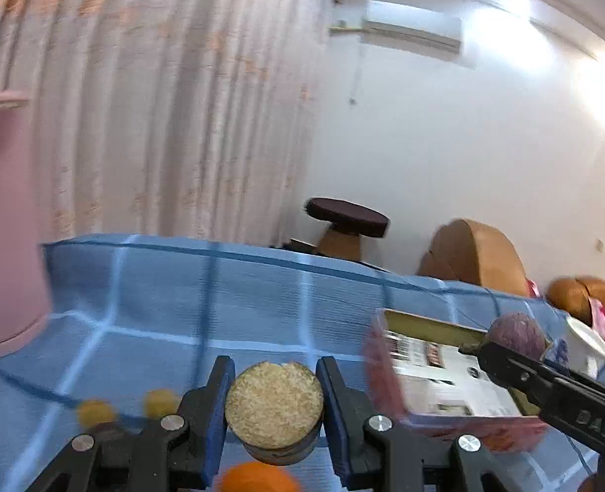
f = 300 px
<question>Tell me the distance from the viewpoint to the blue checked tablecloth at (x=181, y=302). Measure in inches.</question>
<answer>approx. 11 in</answer>
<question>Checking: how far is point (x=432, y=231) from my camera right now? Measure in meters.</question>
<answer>approx. 2.46 m</answer>
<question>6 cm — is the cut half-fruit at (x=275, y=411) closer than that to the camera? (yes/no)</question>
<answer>no</answer>
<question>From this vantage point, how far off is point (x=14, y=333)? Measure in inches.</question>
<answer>approx. 7 in</answer>
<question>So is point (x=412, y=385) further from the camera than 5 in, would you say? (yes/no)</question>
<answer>yes</answer>
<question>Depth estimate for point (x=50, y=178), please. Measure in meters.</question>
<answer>approx. 0.67 m</answer>
